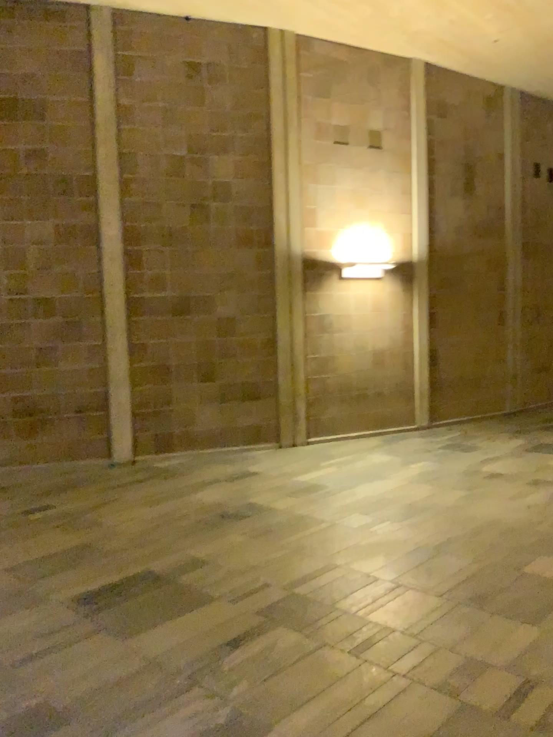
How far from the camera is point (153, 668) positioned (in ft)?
8.55

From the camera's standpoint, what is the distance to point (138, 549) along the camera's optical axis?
157 inches

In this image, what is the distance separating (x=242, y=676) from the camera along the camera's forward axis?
2.53 m

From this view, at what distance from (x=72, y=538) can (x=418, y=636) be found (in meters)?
2.47

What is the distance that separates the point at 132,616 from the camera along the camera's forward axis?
10.1 feet

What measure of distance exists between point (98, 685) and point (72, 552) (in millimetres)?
1563

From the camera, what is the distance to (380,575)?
3.47m

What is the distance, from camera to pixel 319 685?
2.45 metres

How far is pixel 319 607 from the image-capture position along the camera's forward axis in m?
3.12

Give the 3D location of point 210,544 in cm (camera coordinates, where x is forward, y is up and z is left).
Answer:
(405, -121, 43)

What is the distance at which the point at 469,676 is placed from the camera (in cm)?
248

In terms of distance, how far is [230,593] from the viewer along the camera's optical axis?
3.32 metres

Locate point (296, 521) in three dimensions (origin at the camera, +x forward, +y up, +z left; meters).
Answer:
(4.45, -1.16, -0.15)

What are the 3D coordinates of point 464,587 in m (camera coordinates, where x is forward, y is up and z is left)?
(3.29, -1.21, -1.01)
